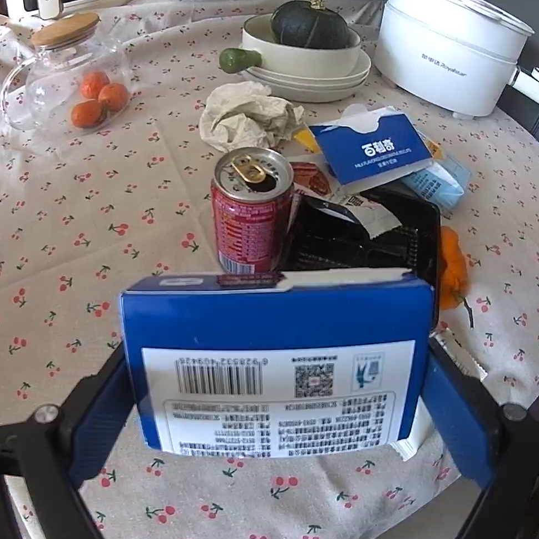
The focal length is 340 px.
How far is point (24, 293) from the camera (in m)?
0.222
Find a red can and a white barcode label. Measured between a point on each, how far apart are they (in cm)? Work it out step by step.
Red can: pixel (251, 189), depth ~ 19.6 cm
White barcode label: pixel (198, 375), depth ~ 9.1 cm
Gap in the image plane ~ 7.1 cm
Depth gap = 19.6 - 9.1 = 10.5 cm
Straight-line distance = sqrt(gap in the image plane**2 + depth gap**2) = sqrt(7.1**2 + 10.5**2) = 12.7 cm
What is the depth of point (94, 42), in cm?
29.4
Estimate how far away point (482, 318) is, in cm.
24.1
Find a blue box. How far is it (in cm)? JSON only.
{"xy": [310, 362], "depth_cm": 9.2}
